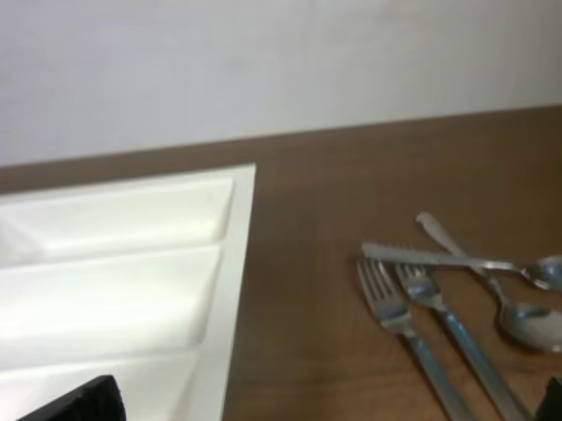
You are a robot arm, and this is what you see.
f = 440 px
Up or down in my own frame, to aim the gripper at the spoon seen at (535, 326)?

down

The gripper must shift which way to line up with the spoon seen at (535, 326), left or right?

right

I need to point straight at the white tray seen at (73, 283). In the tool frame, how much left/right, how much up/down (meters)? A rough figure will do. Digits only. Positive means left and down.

(0.20, 0.10)

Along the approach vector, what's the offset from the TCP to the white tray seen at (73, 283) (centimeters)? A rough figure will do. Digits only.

22

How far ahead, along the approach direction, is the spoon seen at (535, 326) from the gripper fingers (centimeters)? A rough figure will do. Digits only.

16

